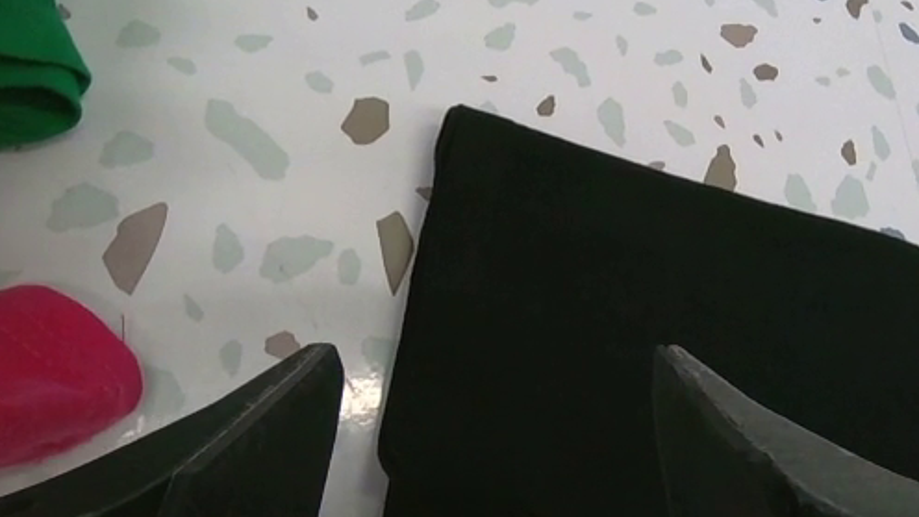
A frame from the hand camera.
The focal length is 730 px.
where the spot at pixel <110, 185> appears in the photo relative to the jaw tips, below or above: above
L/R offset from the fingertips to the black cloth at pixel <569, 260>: 2 centimeters to the right
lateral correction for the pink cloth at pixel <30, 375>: left
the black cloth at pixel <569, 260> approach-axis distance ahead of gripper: 8 centimeters
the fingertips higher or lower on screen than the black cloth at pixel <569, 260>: lower
